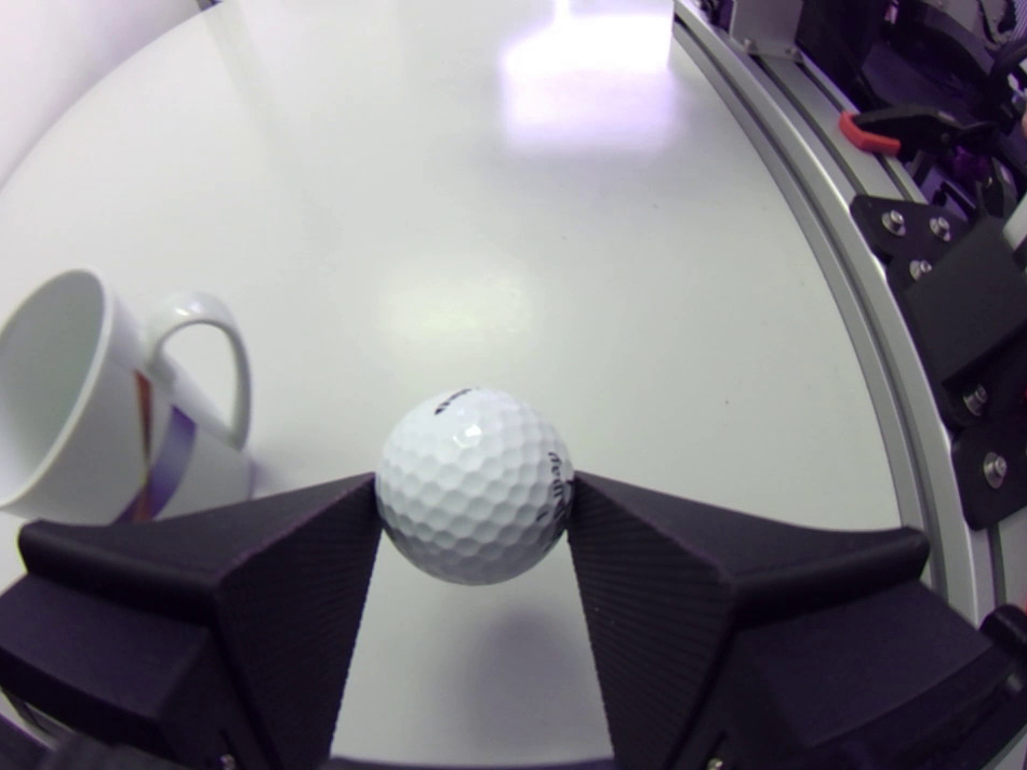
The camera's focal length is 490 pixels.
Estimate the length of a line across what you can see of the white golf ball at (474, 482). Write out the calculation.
Real size ≈ 5.2 cm
Edges: (472, 387), (477, 585)
Apparent size = √((477 - 472)² + (585 - 387)²) = 198 px
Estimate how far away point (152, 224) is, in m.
0.29
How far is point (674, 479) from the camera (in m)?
0.16
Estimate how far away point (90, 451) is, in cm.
9.6
